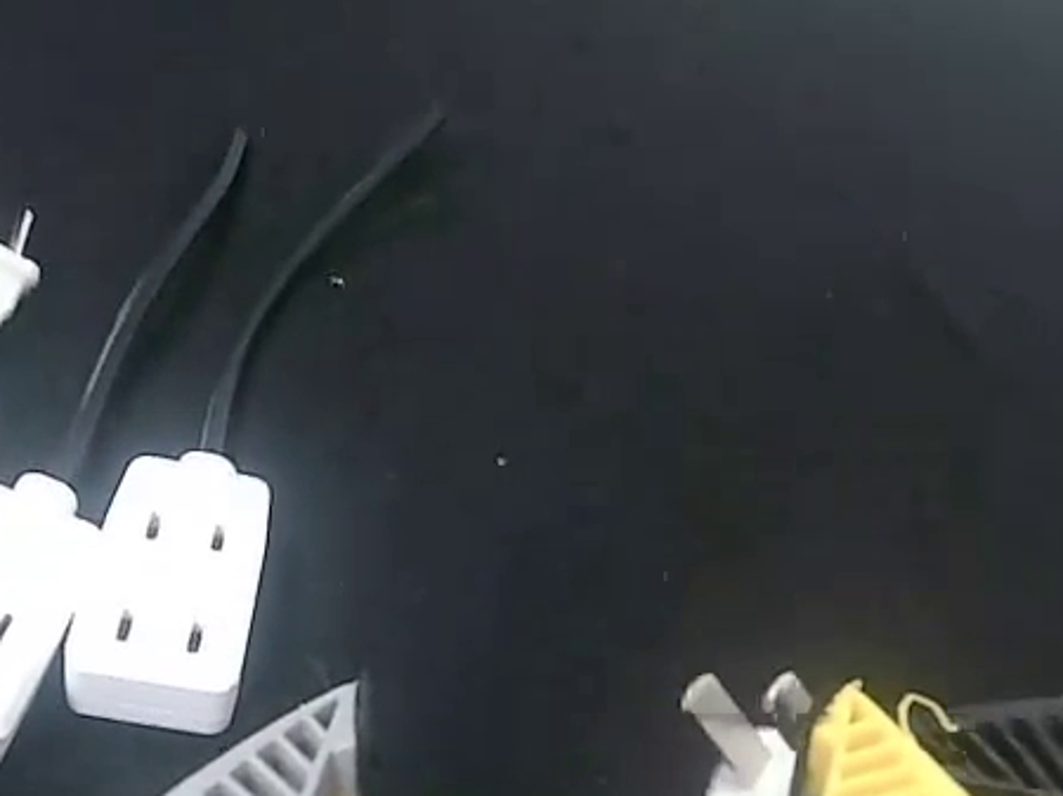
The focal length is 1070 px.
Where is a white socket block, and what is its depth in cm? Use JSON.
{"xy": [159, 631], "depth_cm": 18.7}
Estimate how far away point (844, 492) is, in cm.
27.3
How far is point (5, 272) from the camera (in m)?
0.24
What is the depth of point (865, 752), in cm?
10.4
